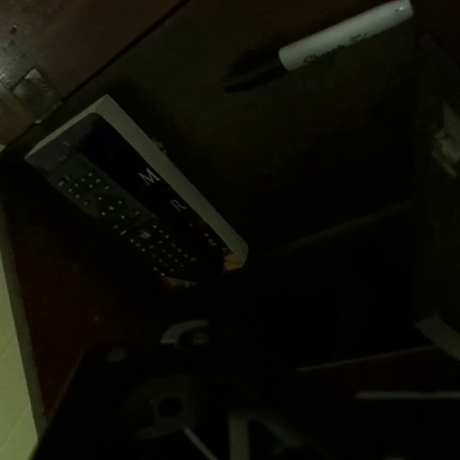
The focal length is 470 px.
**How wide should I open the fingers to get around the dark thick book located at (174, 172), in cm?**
The span of the dark thick book located at (174, 172) from edge to edge is 8.6 centimeters.

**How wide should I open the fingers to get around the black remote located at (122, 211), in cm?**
The span of the black remote located at (122, 211) from edge to edge is 8.6 centimeters.

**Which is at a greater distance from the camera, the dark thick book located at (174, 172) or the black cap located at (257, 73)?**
Comparing the black cap located at (257, 73) and the dark thick book located at (174, 172), the more distant object is the dark thick book.

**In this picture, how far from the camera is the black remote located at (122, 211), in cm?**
The camera sees the black remote located at (122, 211) at a depth of 40.3 centimeters.

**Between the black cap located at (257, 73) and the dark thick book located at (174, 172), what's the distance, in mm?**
The black cap located at (257, 73) and the dark thick book located at (174, 172) sit about 132 millimeters from each other.

